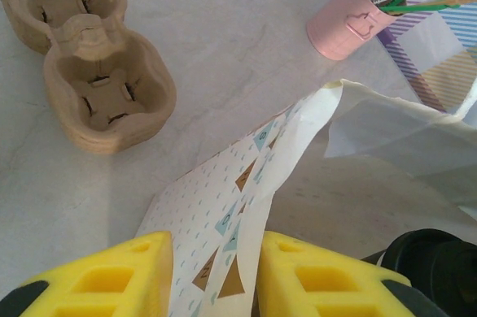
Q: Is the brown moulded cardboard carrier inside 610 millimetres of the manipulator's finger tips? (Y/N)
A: Y
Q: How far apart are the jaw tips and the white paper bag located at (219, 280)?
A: 9 millimetres
